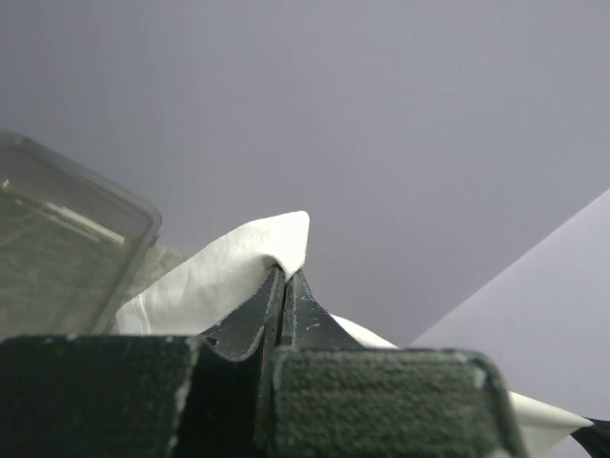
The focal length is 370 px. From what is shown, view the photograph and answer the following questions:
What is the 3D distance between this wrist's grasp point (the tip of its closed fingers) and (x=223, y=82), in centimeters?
57.1

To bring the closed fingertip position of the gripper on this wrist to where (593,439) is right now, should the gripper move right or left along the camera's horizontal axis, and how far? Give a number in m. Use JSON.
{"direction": "right", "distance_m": 0.344}

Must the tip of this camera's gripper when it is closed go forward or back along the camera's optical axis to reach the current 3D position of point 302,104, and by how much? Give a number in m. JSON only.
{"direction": "forward", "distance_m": 0.526}

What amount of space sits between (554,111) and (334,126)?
1.500 feet

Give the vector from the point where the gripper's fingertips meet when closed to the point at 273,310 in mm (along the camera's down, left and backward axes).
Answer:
(3, 2, 52)

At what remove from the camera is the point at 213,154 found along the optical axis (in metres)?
0.707

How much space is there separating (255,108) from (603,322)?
33.20 inches

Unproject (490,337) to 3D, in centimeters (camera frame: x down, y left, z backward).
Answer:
(27.6, -48.7, -96.5)

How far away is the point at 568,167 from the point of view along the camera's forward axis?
839 millimetres

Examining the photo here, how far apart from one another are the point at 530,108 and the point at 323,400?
34.69 inches

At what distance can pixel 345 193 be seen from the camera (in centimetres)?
79.8

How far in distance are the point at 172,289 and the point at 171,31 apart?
1.786ft

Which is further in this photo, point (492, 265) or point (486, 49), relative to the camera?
point (492, 265)

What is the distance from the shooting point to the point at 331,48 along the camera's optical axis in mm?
626

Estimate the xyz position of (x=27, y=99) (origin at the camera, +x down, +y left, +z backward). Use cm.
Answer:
(-21.7, 45.7, -60.9)

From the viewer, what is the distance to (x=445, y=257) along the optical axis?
95.3cm

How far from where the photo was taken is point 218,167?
0.725 metres

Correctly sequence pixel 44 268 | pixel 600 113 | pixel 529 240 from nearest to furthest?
pixel 44 268 → pixel 600 113 → pixel 529 240

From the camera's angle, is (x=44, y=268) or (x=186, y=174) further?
(x=186, y=174)

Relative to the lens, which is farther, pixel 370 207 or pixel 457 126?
pixel 370 207

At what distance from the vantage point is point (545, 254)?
94.2cm

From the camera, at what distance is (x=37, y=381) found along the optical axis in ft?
0.104

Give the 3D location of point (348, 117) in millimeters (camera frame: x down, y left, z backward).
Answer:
(-214, -84, -702)

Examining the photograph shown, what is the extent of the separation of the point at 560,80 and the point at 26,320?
1006mm

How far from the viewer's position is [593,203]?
90.2 cm

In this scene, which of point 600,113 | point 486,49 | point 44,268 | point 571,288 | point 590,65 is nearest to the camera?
point 44,268

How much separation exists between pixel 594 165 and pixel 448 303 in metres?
0.489
